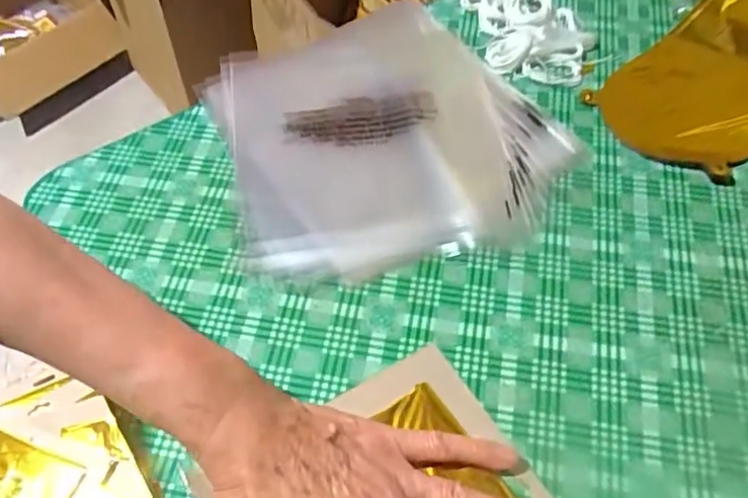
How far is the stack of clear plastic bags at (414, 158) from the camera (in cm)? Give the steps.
Edges: (243, 237), (580, 143)
True size ≈ 26.5 cm
Size in the image = √((580 − 243)² + (237 − 143)²) = 350 px
Focal length ≈ 620 px
Depth = focal length × true size / size in the image = 620 × 26.5 / 350 = 46.9 cm
